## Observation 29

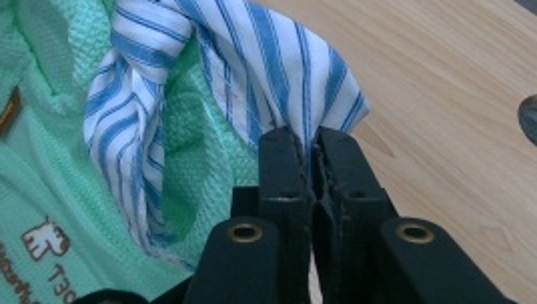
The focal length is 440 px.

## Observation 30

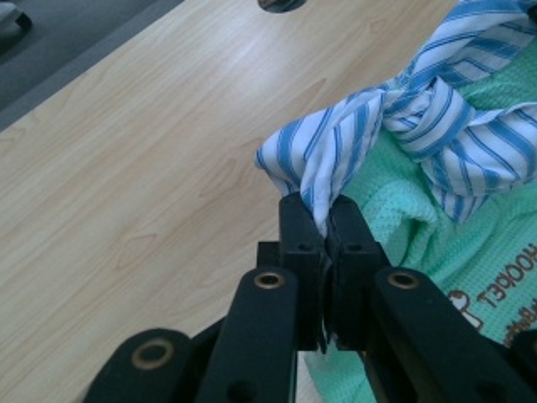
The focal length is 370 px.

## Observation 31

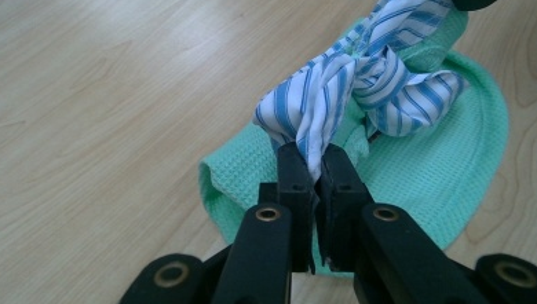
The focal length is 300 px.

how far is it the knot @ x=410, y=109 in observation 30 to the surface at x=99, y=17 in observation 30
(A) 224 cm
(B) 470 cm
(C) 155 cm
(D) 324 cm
(C)
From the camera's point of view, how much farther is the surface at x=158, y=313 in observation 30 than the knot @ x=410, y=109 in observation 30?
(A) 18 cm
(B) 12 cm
(B)
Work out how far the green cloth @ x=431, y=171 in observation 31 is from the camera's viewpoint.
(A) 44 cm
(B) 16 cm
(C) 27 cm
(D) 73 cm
(B)
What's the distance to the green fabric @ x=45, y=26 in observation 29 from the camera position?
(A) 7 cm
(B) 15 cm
(B)
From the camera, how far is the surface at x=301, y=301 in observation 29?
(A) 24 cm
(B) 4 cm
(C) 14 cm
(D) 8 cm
(D)
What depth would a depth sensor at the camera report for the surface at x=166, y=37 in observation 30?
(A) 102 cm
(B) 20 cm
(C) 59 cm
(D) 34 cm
(D)
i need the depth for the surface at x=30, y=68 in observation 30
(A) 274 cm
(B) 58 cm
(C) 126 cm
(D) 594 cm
(C)
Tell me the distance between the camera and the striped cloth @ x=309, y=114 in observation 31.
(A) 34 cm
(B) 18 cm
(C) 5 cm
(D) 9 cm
(D)
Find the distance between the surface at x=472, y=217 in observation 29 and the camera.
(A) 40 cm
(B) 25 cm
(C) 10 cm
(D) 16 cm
(B)
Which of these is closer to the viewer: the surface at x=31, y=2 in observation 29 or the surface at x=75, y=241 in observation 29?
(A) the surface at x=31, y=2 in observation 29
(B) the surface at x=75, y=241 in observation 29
(A)
